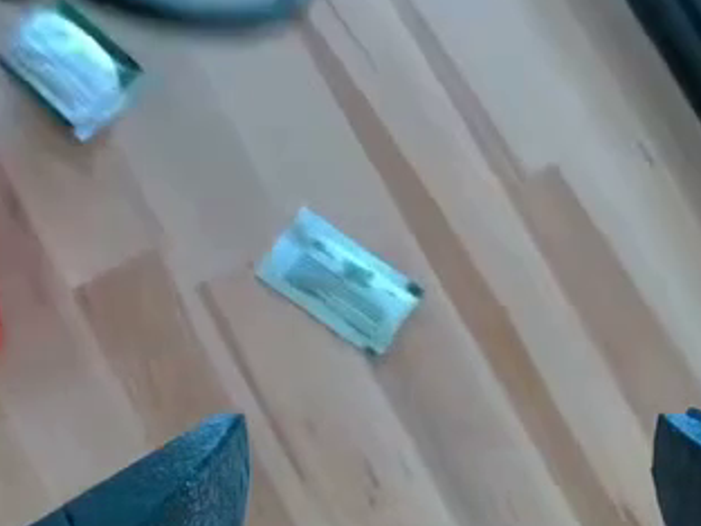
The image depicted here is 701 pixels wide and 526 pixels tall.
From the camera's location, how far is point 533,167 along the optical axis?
1.039 feet

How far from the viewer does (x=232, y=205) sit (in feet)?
1.013

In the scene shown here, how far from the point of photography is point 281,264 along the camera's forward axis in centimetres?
30.4

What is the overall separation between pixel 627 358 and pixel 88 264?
229 mm

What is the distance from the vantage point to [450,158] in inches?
12.45

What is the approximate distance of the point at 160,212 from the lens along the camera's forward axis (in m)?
0.307

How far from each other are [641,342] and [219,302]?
0.179m

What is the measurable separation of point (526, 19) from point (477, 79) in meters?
0.038

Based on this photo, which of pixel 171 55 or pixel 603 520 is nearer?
pixel 603 520

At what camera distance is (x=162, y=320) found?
0.299 m

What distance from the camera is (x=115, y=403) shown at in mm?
292

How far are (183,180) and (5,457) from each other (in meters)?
0.131

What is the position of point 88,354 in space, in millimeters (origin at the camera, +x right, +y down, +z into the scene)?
(-105, 37, 295)

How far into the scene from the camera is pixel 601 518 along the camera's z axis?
0.949 ft

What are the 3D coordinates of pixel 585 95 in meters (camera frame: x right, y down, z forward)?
(0.105, -0.074, 0.324)

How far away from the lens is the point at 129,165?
1.019 ft

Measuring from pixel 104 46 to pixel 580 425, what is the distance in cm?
25.7

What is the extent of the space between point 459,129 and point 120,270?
15.5 cm

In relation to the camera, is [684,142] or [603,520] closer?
[603,520]

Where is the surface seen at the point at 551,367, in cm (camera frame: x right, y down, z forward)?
(8.5, 4.4, 30.1)
